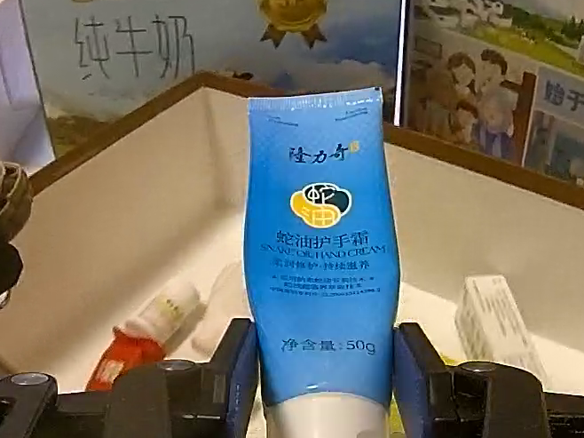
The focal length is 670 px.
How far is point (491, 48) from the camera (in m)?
0.462
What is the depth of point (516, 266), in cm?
38.6
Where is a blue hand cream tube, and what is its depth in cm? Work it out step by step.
Location: (319, 231)
Edges: (252, 312), (396, 300)
Apparent size = √((396 - 252)² + (312 - 300)²) = 144 px
True size ≈ 3.3 cm
Distance = focal length × true size / apparent size = 670 × 3.3 / 144 = 15.4 cm
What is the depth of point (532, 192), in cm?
35.4
